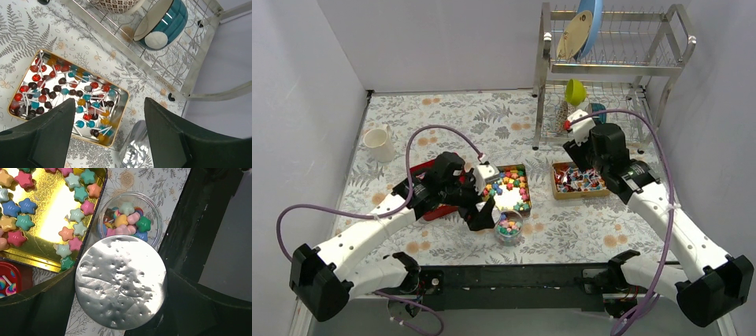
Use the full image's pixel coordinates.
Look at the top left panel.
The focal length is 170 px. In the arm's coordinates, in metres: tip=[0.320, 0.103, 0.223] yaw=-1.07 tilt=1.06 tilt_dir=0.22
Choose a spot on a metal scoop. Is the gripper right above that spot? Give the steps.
Metal scoop: pixel (134, 152)
Where the gripper would land: (63, 100)
Error right in the image ~ 0.167 m
Error up in the image ~ -0.119 m
Image right, in the arm's axes = (cos(yaw), sin(yaw)) = (cos(-1.07), sin(-1.07)) = (0.480, -0.877)
Image up, in the arm's axes = (-sin(yaw), cos(yaw)) = (0.877, 0.480)
Move = error right * image right + error up * image up = 0.167 * (0.480, -0.877) + (-0.119) * (0.877, 0.480) = (-0.024, -0.204) m
New position = tip + move = (0.320, 0.103) + (-0.024, -0.204) = (0.296, -0.101) m
Length of the move = sqrt((-0.024)**2 + (-0.204)**2) = 0.205 m
Lined up (within 0.02 m)? 0.205 >= 0.02, so no
